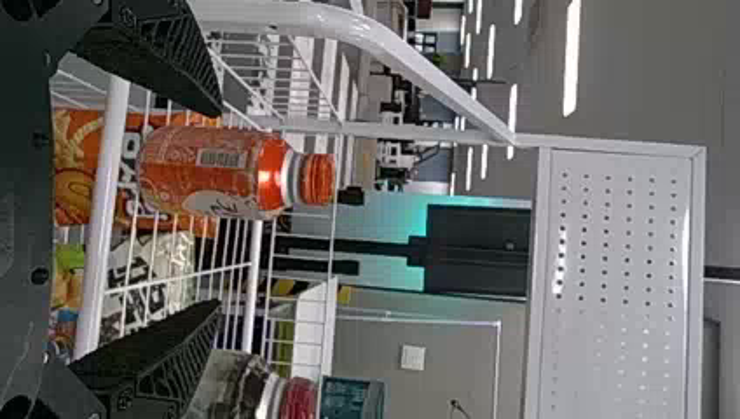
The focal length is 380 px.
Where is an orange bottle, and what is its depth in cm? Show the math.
Pixel: (213, 173)
Edge pixels: (138, 168), (333, 174)
Span in pixels = √((333 − 138)² + (174 − 168)²) = 195 px
True span ≈ 13.1 cm
Distance = focal length × true span ÷ span in pixels = 380 × 13.1 ÷ 195 = 25.5 cm
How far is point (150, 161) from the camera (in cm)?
25.1
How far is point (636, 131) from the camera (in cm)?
270.1
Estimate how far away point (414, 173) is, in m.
8.18
